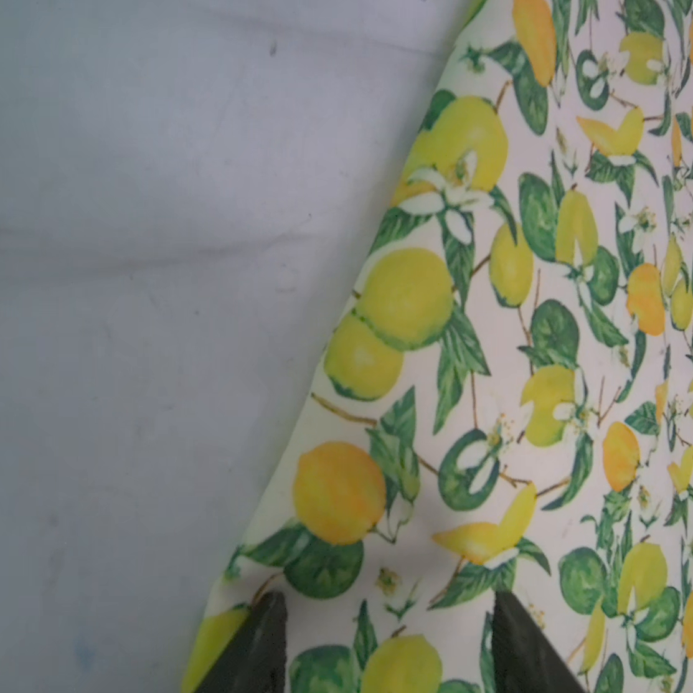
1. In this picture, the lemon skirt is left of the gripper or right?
Right.
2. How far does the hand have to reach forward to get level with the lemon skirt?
62 millimetres.
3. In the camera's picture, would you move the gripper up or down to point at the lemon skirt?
Up.
